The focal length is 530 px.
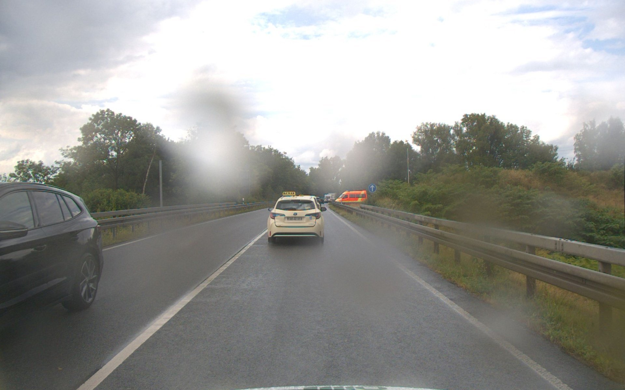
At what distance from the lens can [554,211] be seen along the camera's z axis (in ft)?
98.3

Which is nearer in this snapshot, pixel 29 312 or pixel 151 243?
pixel 29 312

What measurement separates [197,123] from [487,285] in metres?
56.3

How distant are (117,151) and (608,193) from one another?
57.6m

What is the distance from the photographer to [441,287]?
336 inches

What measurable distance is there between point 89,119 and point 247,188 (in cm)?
2210

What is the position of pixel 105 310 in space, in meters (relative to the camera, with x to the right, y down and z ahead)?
(-2.80, 1.49, 6.94)

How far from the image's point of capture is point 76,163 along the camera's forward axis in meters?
63.5

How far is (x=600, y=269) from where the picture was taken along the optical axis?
18.8ft

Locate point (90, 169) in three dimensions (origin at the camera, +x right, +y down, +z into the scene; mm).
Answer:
(-26978, -2509, 62428)

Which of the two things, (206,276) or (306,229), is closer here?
(206,276)

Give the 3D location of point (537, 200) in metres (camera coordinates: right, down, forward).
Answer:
(13.40, 0.51, 32.05)

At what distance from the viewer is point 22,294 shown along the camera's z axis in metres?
5.44

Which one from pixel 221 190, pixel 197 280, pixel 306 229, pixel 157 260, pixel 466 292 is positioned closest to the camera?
pixel 466 292

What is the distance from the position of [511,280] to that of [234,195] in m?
58.0

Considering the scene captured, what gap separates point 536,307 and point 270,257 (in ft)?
23.1

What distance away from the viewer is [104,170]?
63357 mm

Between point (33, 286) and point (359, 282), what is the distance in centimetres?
527

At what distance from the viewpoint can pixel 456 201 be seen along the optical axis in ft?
86.3

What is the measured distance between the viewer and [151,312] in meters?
6.86

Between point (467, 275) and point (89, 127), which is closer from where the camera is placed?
point (467, 275)

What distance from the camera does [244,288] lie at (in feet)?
27.9

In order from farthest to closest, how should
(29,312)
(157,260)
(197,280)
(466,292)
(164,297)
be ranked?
1. (157,260)
2. (197,280)
3. (466,292)
4. (164,297)
5. (29,312)
